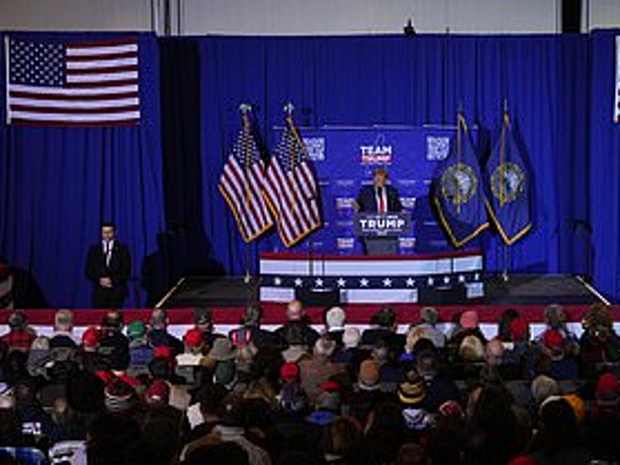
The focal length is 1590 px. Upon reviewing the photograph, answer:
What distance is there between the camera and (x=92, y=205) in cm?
2042

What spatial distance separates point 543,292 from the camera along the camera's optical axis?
19770 millimetres

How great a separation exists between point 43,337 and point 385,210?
677 centimetres

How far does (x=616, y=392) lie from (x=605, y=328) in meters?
3.68

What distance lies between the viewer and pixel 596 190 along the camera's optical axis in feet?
66.4

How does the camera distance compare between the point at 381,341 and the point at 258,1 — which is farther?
the point at 258,1

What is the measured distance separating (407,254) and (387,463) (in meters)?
11.6

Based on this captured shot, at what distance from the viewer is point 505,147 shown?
21.4 meters

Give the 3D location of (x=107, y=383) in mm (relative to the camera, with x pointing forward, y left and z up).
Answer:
(8919, 1129, -845)

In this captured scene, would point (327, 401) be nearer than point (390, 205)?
Yes

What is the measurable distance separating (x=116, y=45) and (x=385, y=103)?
3900 millimetres

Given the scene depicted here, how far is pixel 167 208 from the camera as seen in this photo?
847 inches

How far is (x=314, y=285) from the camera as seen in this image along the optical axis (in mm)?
18442

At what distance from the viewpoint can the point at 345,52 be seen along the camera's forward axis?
2146 cm

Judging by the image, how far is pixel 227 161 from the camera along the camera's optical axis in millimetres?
21123

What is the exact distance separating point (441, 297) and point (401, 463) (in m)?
11.9

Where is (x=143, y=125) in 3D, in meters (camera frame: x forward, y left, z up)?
(20.04, 2.08, 1.33)

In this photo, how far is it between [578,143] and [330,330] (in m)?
9.37

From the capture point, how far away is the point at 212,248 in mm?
21758

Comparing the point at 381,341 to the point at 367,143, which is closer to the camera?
the point at 381,341

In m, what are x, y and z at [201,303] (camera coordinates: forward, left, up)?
(19.24, 1.31, -0.86)
